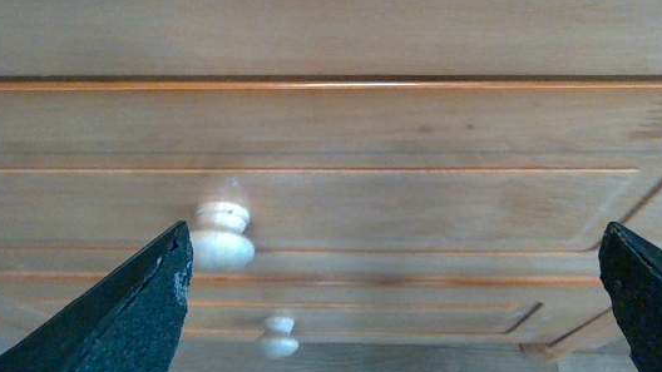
### Across and up/down, how far is the knob @ (x=222, y=237) from where the TCP is pointing?
You'd go 4.8 centimeters left and 4.4 centimeters down.

### Need depth of the knob @ (x=222, y=237) from the camera.
16.2 centimeters.

